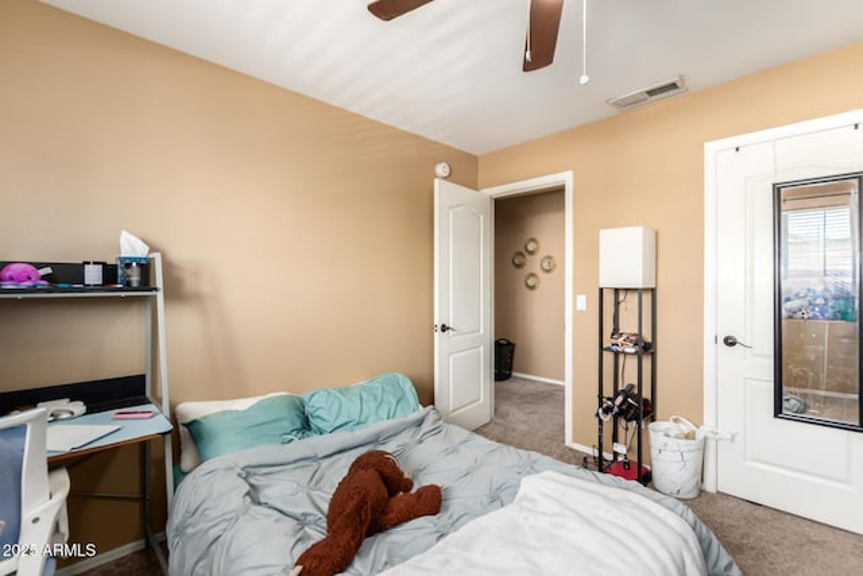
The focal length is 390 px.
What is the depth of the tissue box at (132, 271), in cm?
177.2
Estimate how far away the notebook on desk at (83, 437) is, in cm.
146.7
